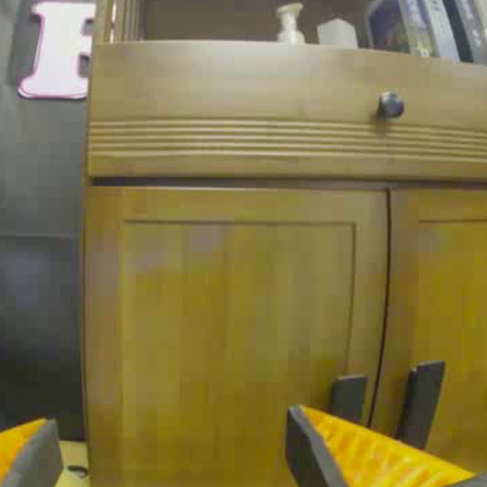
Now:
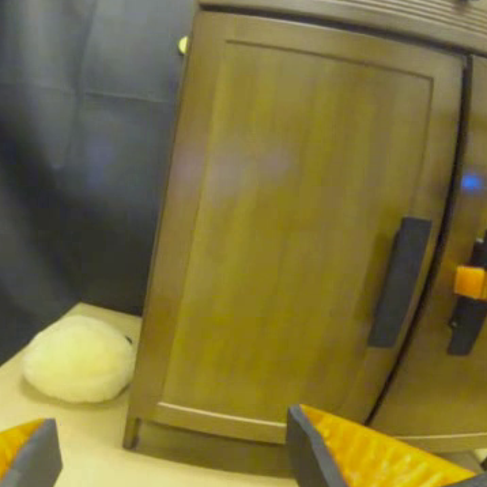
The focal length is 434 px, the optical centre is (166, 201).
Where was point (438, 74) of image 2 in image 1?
[360, 216]
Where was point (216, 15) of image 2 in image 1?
[111, 190]
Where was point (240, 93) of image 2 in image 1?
[146, 276]
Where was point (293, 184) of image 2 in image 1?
[217, 361]
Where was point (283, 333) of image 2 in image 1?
out of view
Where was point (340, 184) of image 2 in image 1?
[267, 352]
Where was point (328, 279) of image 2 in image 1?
[269, 438]
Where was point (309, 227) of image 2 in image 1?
[241, 398]
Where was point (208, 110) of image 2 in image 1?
[116, 298]
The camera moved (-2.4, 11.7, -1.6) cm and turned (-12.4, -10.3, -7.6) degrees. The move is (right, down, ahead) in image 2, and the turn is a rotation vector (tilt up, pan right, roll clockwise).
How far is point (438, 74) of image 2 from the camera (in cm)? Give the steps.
Same point in image 1: (360, 216)
Lens distortion: too large to triangulate
Depth by eye ≈ 37.3 cm
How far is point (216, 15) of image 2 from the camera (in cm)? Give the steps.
Same point in image 1: (111, 190)
Lens distortion: too large to triangulate
Depth by eye ≈ 41.0 cm
